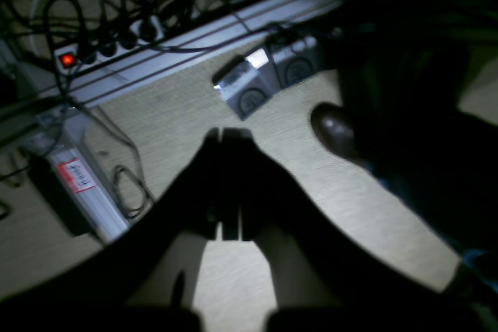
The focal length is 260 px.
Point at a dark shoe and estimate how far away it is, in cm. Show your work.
Location: (332, 129)
Edges: (323, 145), (354, 132)
Apparent span = √((354 − 323)² + (145 − 132)²) = 34 px
Actual span ≈ 7.8 cm
Distance = focal length × actual span ÷ apparent span = 260 × 7.8 ÷ 34 = 59.6 cm
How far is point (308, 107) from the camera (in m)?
0.659
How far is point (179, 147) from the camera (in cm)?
66.9
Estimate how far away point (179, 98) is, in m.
0.617
